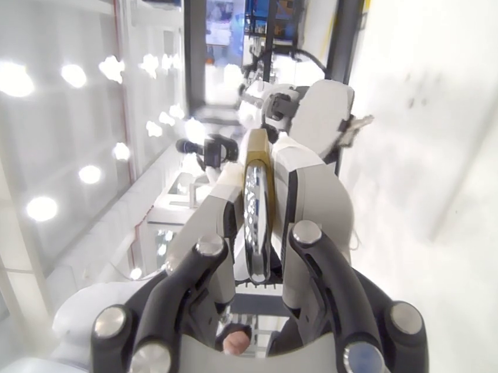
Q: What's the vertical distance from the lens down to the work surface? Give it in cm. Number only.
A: 17.8
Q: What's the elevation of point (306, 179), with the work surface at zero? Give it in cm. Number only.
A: 15.8
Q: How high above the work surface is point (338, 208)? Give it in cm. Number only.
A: 14.6
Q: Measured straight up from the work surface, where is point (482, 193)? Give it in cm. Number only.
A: 0.0
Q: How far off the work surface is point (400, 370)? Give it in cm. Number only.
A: 14.1
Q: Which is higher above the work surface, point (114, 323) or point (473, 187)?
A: point (114, 323)
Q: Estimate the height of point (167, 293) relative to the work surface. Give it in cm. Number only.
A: 19.8
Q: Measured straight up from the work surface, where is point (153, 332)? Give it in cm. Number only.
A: 19.8
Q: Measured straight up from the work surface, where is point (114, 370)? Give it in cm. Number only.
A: 20.6
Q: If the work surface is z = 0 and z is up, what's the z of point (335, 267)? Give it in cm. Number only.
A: 15.3
